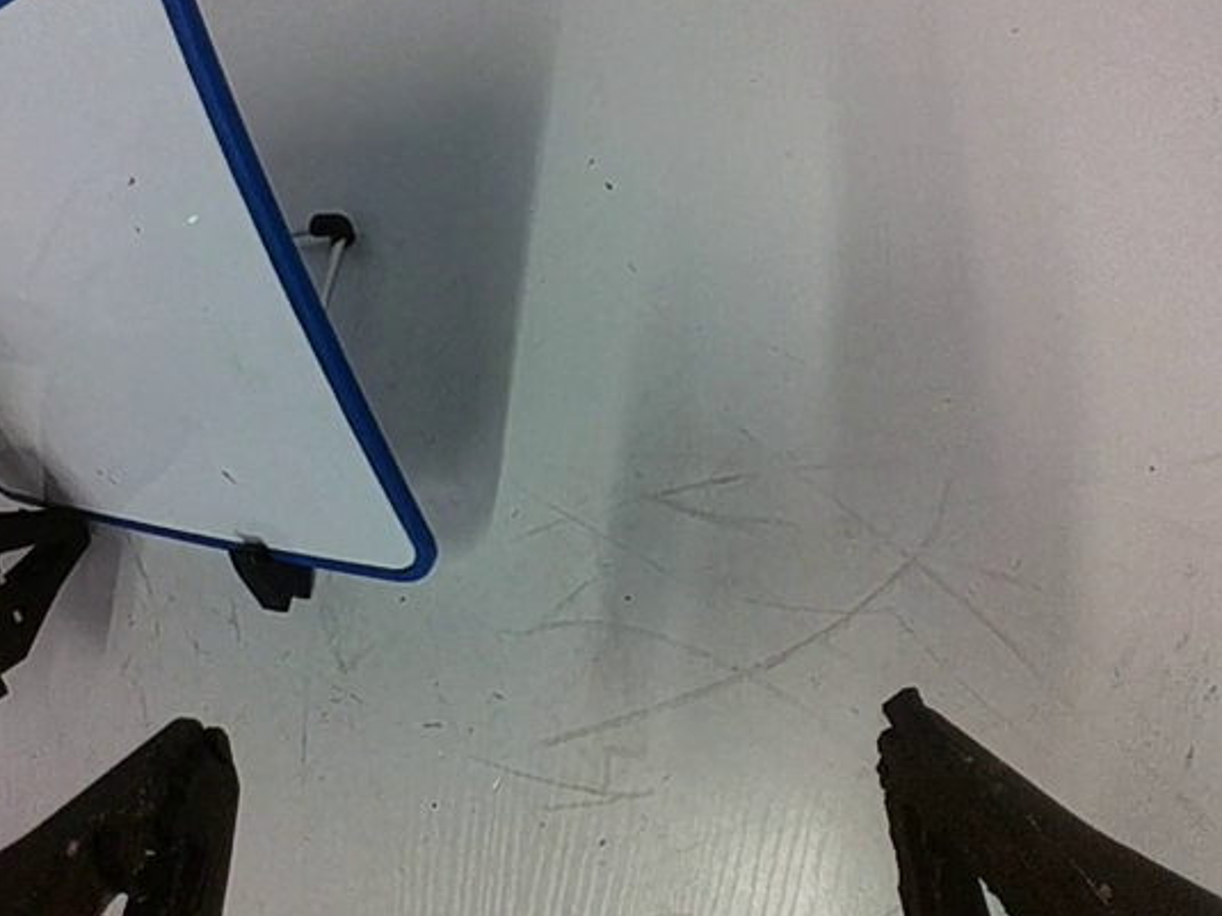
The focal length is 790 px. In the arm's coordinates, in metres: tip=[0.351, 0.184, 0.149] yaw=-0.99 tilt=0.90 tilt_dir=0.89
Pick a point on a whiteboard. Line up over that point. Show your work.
Whiteboard: at (60, 231)
Going straight down, the gripper lands at: (732, 709)
Gap right in the image ≈ -0.149 m
Gap up in the image ≈ 0.122 m
Image right, in the arm's axes = (cos(yaw), sin(yaw)) = (cos(-0.99), sin(-0.99)) = (0.549, -0.836)
Image up, in the arm's axes = (-sin(yaw), cos(yaw)) = (0.836, 0.549)
Move = gap right × image right + gap up × image up = -0.149 × (0.549, -0.836) + 0.122 × (0.836, 0.549) = (0.020, 0.192) m
Goal = tip + move = (0.351, 0.184) + (0.020, 0.192) = (0.371, 0.376) m
Distance to move = √(0.020² + 0.192²) = 0.193 m
Lined up to begin with (within 0.02 m)? 0.193 ≥ 0.02, so no
